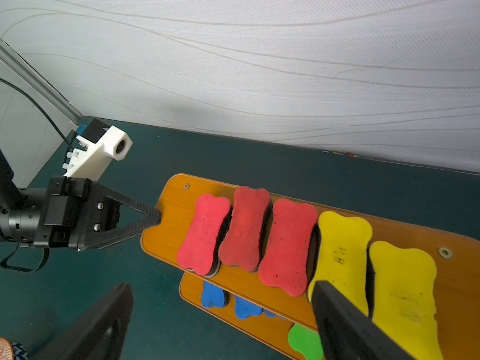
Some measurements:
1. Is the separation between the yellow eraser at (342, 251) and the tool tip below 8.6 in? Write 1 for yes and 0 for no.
1
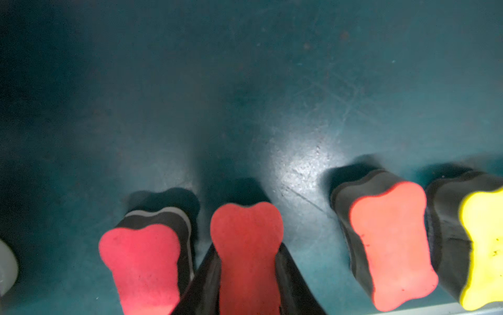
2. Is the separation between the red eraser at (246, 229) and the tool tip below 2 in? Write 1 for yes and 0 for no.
1
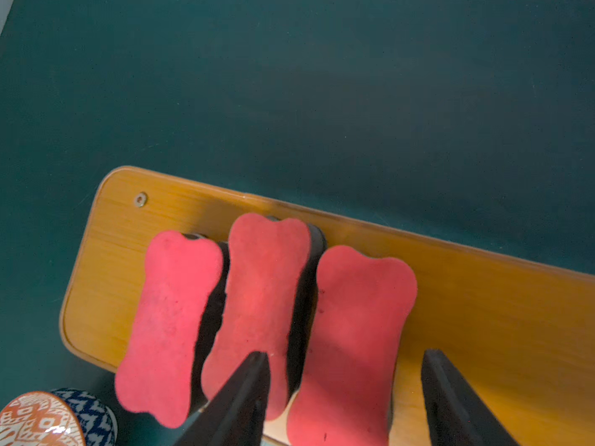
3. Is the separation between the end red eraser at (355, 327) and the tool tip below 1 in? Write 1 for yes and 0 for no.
1
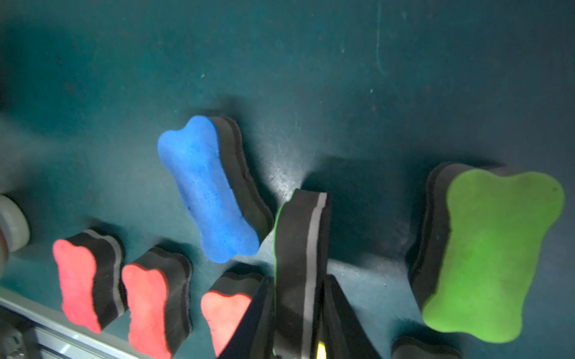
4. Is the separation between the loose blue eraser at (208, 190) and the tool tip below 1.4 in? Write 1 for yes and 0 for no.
0
